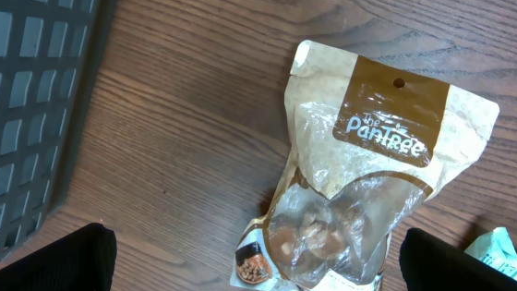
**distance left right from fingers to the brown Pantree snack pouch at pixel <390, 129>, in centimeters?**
9.6 centimeters right

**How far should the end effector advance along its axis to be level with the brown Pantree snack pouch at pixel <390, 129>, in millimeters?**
approximately 122 millimeters

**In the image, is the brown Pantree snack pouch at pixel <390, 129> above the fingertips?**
yes

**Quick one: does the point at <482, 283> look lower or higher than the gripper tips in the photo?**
lower

